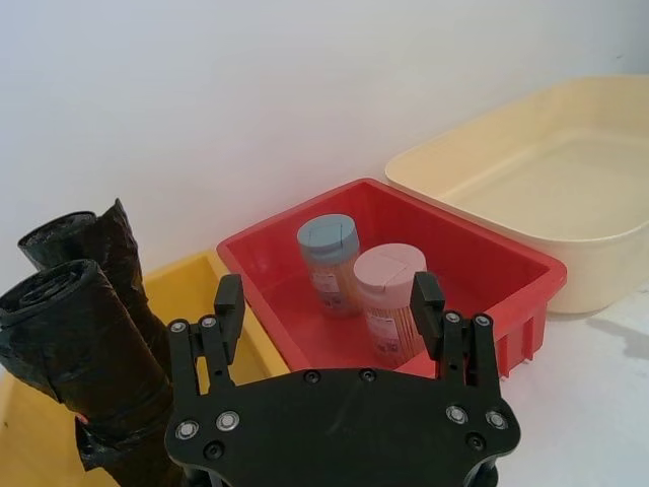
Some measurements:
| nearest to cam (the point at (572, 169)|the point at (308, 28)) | the point at (308, 28) |
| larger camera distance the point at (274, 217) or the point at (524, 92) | the point at (524, 92) |
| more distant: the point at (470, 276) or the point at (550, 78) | the point at (550, 78) |
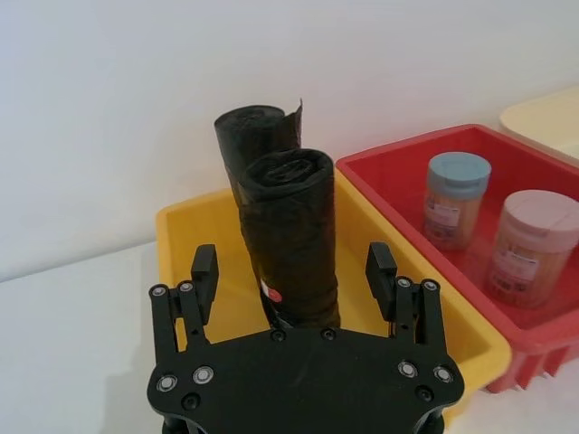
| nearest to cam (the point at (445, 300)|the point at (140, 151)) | the point at (445, 300) |
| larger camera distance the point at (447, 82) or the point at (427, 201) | the point at (447, 82) |
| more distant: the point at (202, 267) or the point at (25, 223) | the point at (25, 223) |
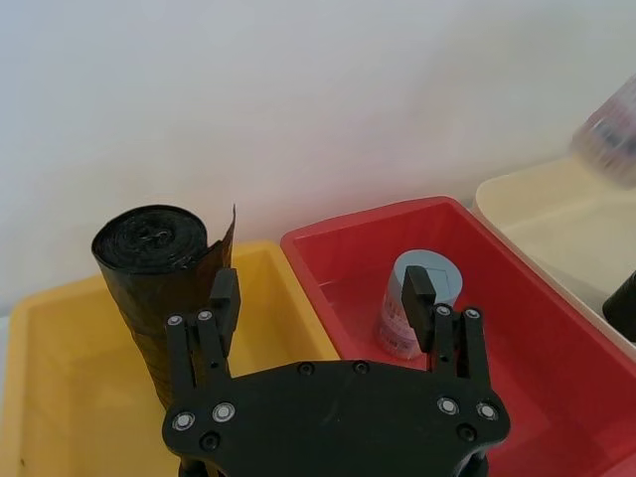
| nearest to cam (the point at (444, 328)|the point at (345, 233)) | the point at (444, 328) |
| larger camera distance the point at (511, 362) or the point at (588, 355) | the point at (511, 362) |
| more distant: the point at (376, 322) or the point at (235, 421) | the point at (376, 322) |
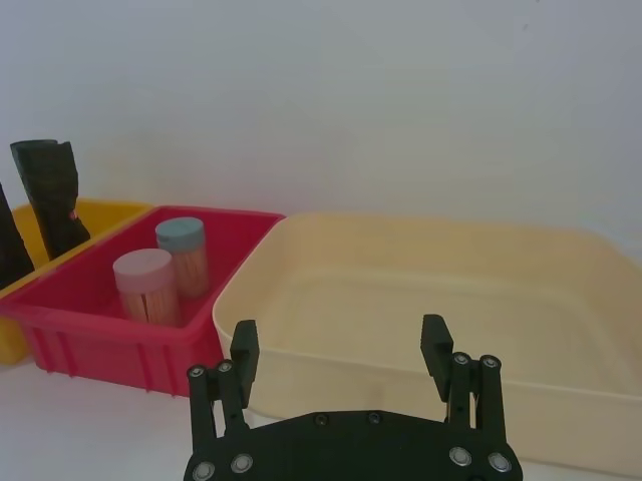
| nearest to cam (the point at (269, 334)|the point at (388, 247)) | the point at (269, 334) |
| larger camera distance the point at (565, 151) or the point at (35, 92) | the point at (35, 92) |
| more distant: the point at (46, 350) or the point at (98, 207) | the point at (98, 207) |
